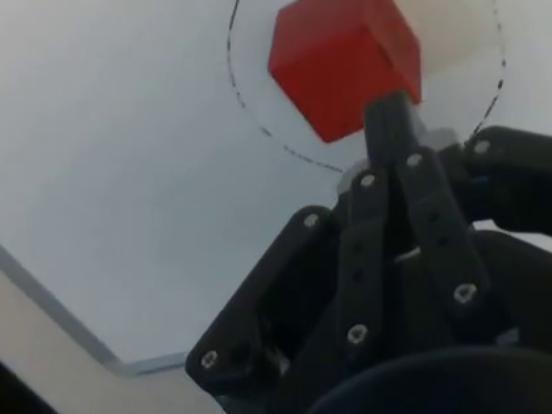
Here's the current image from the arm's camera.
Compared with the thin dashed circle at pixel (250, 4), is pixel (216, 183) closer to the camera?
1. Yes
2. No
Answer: 2
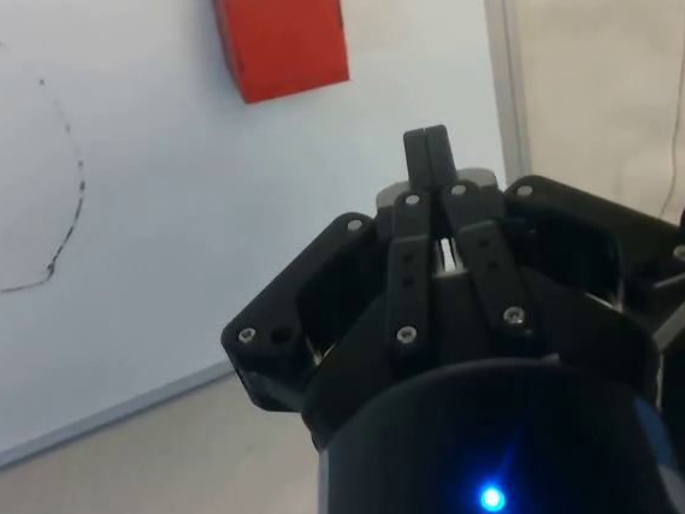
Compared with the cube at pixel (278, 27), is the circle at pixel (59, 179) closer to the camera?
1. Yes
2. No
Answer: 2
